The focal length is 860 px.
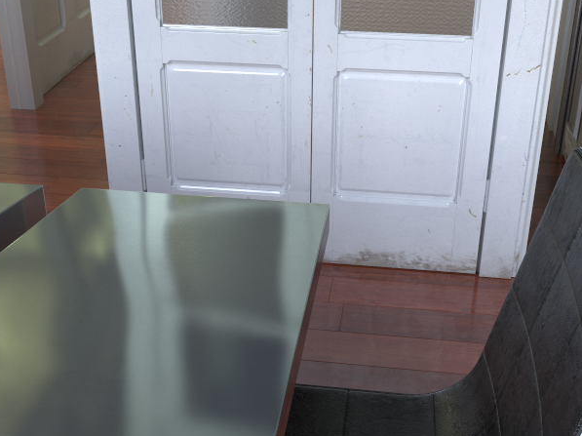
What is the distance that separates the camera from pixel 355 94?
245cm

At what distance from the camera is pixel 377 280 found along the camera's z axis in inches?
103

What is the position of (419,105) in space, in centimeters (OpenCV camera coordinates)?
(36, -32, 244)

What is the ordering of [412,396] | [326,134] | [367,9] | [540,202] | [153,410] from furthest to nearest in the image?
[540,202]
[326,134]
[367,9]
[412,396]
[153,410]

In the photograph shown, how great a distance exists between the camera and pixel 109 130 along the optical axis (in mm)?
2586

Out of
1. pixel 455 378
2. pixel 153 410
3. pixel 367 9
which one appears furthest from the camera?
pixel 367 9

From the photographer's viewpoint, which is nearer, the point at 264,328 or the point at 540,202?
the point at 264,328

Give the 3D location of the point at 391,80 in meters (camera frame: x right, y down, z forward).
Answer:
(0.28, -0.38, 2.42)

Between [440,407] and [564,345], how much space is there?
0.39 m

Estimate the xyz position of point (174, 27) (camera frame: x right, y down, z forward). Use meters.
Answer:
(-0.33, -0.54, 2.43)

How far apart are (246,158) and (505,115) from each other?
76cm

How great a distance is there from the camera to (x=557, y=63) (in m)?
3.64

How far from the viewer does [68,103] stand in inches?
158

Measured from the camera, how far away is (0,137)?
143 inches

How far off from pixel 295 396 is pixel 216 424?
37 cm

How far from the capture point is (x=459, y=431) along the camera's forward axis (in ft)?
4.24

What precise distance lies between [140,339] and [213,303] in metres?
0.13

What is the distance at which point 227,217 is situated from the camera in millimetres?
1545

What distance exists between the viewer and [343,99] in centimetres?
246

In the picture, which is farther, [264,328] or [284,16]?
[284,16]

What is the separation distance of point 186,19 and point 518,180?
1.05 metres

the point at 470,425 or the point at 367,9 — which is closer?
the point at 470,425

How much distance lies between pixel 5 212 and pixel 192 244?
14.8 inches
